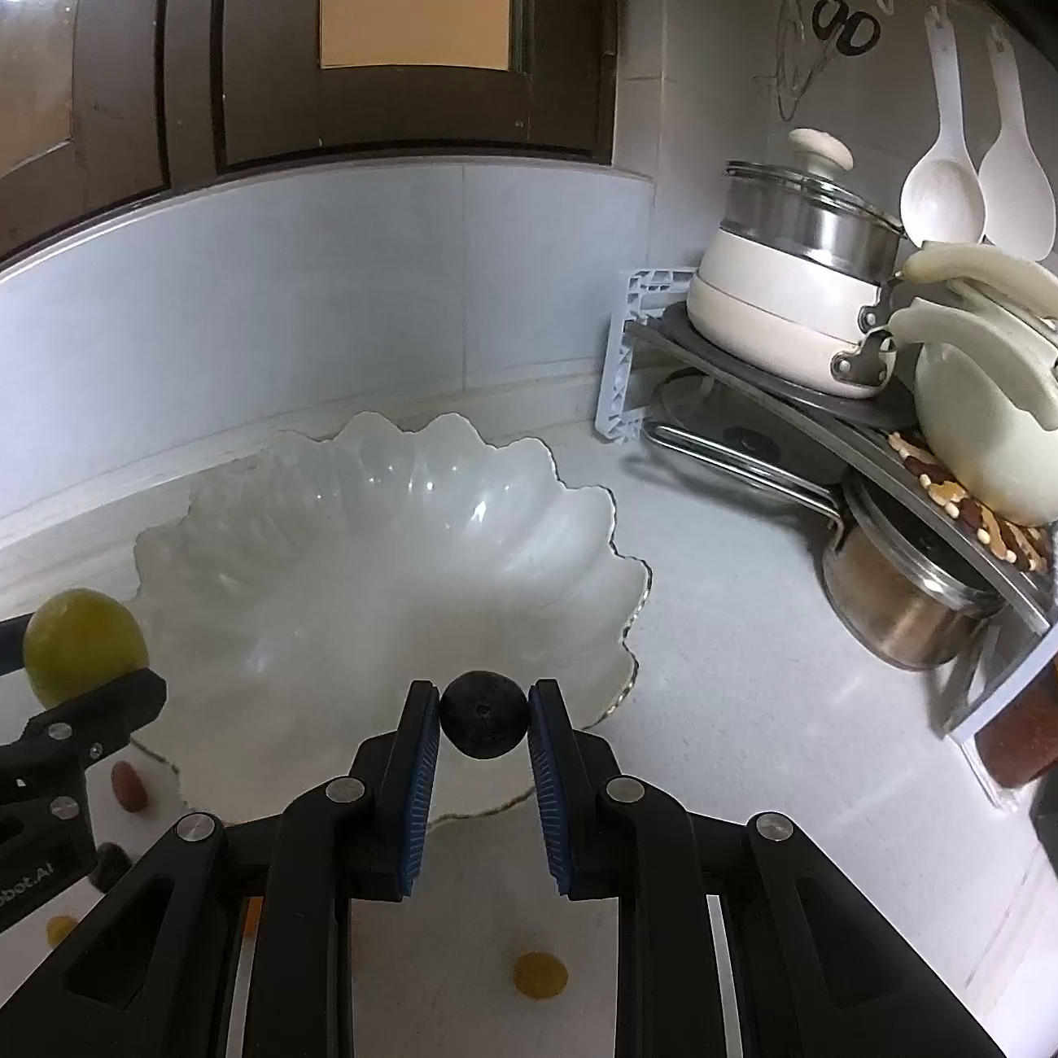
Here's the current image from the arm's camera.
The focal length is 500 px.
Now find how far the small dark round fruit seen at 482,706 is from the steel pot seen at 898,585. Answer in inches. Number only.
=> 11.7
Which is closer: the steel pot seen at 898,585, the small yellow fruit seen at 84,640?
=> small yellow fruit
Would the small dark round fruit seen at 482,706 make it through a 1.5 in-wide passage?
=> yes
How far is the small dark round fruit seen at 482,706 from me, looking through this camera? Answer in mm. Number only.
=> 115
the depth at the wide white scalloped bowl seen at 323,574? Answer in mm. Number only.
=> 315
